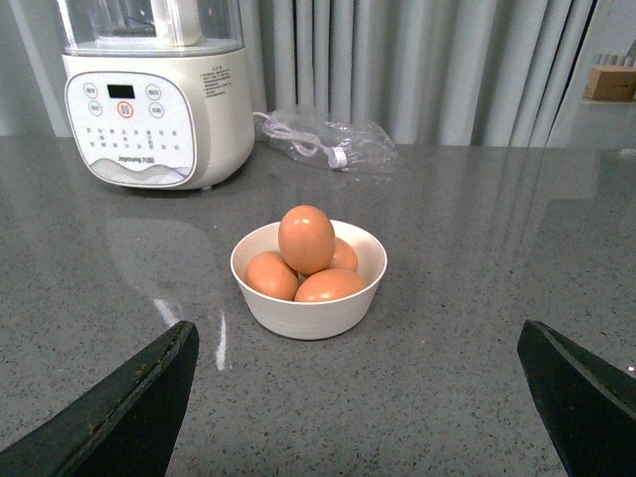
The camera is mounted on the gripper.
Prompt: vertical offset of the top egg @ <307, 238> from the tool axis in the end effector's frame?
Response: You'd move 0.066 m down.

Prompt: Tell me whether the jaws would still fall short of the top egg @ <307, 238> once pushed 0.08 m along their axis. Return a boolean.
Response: True

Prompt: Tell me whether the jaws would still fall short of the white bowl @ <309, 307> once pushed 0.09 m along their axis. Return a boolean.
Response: True

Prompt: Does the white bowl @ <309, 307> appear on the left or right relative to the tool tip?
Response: I'm going with left.

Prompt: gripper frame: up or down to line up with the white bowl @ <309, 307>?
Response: Go down.

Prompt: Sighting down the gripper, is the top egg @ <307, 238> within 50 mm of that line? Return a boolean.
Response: False

